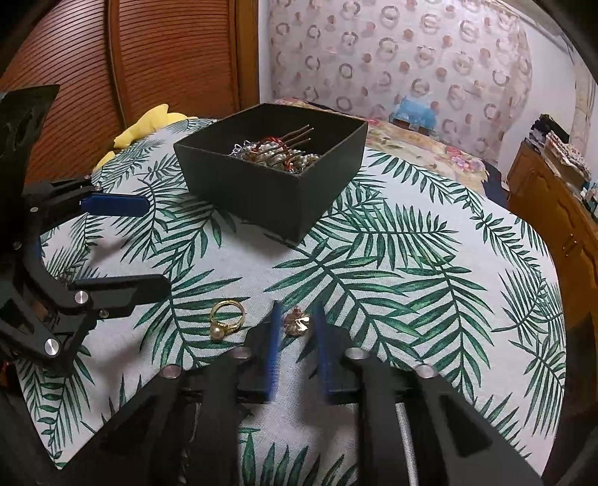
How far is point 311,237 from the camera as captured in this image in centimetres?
16.9

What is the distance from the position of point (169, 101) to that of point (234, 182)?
3.436 feet

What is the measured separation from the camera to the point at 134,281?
0.089 m

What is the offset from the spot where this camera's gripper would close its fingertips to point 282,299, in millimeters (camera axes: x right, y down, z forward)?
(-10, -8, 8)

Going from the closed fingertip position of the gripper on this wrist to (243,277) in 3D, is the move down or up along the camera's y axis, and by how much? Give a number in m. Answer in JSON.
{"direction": "up", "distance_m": 0.020}

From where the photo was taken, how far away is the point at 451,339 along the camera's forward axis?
0.115 m

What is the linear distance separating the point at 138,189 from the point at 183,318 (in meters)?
0.189

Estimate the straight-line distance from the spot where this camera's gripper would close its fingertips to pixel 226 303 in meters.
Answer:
0.045

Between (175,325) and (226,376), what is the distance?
0.255 ft

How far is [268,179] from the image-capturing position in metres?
0.131

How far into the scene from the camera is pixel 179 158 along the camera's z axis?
169mm

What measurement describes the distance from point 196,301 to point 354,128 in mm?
200

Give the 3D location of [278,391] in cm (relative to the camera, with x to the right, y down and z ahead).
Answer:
(-1.0, 7.1, 10.2)

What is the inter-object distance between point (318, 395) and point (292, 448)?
0.033m

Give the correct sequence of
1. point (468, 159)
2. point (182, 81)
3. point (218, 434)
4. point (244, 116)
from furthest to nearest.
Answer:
point (468, 159) → point (182, 81) → point (244, 116) → point (218, 434)

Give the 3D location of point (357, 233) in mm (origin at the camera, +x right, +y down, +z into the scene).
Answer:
(46, -14, 171)

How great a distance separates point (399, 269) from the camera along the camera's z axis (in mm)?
150

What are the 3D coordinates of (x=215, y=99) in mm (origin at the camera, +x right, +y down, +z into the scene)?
(-449, -838, 1004)

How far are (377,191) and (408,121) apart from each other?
1779 mm

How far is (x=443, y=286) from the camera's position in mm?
140

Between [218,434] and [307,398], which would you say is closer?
[218,434]

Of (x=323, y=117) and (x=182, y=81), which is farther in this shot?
(x=182, y=81)

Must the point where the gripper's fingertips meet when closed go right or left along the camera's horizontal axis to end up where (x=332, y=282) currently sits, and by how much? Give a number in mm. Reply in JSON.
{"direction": "right", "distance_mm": 21}

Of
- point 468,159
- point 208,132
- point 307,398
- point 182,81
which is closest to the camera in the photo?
point 307,398

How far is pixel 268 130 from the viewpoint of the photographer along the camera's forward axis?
244 millimetres

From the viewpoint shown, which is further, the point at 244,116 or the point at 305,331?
the point at 244,116

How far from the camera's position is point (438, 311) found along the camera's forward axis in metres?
0.128
